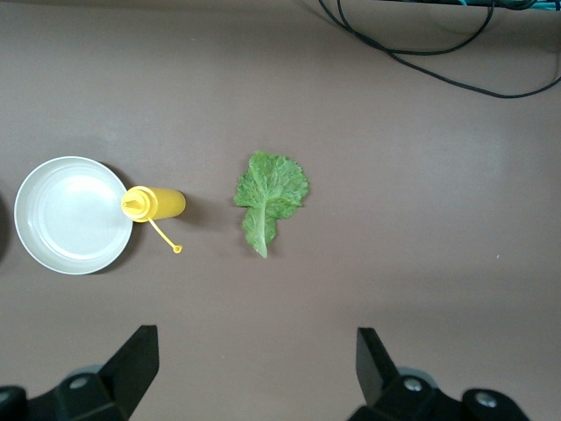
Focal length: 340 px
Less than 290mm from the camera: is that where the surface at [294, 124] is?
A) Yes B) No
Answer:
B
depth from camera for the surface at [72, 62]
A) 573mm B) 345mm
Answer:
A
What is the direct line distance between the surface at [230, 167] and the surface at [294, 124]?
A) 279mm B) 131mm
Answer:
B
